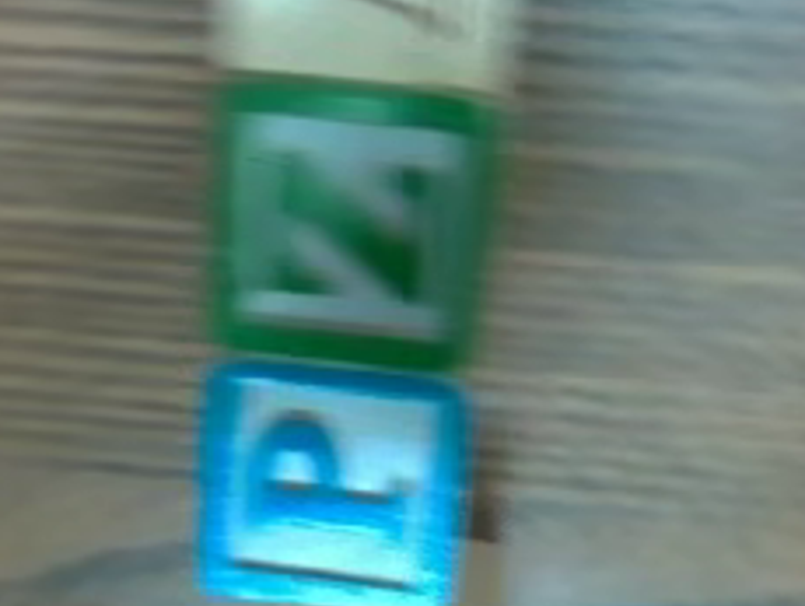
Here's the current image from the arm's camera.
Input: From this photo, how wide is the blue-lettered block at (337, 446)? Reply in plain English.
Output: About 30 mm.
